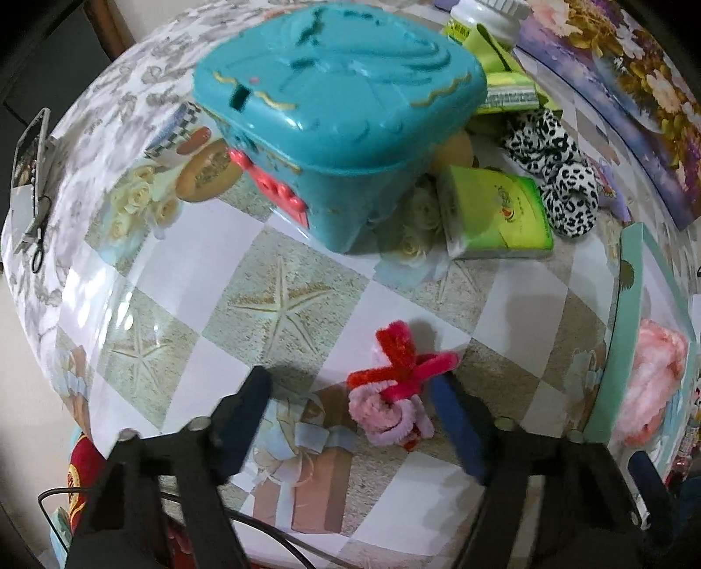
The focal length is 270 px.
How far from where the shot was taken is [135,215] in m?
0.120

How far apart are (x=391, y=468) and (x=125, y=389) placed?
0.159m

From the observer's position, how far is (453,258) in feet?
0.441

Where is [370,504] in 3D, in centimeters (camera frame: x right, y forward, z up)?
(1.2, 11.4, -11.0)

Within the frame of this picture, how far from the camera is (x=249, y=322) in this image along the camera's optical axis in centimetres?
12.4

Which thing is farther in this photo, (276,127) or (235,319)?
(235,319)

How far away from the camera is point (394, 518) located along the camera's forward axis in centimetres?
11.3

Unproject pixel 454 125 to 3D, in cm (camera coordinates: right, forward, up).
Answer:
(2.9, 6.0, 4.9)

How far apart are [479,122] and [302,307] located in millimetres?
168

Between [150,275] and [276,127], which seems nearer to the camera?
[276,127]

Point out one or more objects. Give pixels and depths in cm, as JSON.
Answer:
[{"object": "green tissue pack", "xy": [495, 215], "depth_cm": 11.5}, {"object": "red-and-pink pipe-cleaner ornament", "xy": [397, 385], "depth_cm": 10.7}, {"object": "table", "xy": [281, 307], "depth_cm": 12.6}, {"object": "teal plastic case", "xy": [338, 114], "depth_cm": 4.7}, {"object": "leopard-print scrunchie", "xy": [557, 171], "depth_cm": 11.4}]

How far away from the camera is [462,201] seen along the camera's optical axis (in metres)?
0.114

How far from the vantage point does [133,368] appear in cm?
11.5

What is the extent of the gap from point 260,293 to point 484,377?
0.125 meters

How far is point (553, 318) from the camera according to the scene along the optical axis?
135 millimetres

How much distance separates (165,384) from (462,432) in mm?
143

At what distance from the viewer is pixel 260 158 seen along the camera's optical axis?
6.9 cm

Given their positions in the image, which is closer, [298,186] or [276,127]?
[276,127]
